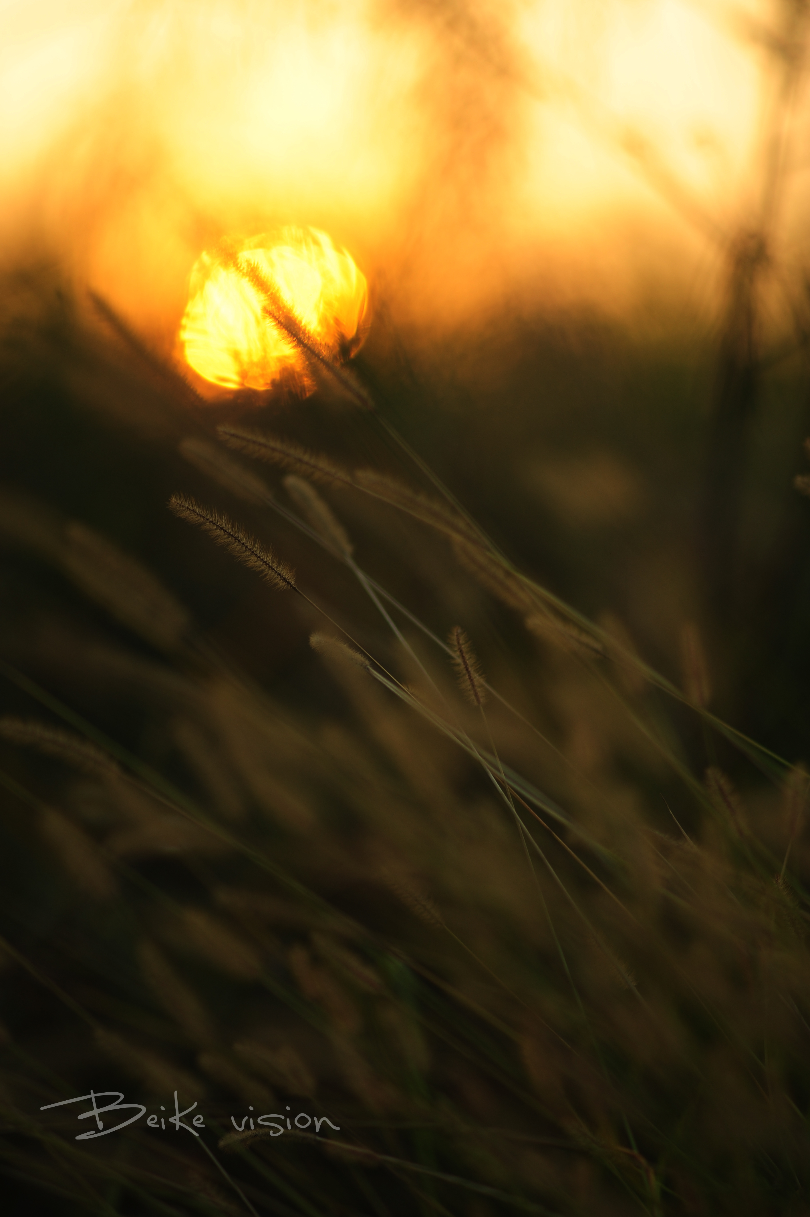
> How wide is the foxtail grass spike located at <286, 455>, for grasping purposes? Reply in plain English.
Something like 1.2 centimeters.
> real length of the foxtail grass spike located at <286, 455>? Reply in plain English.
Looks like 6.0 centimeters.
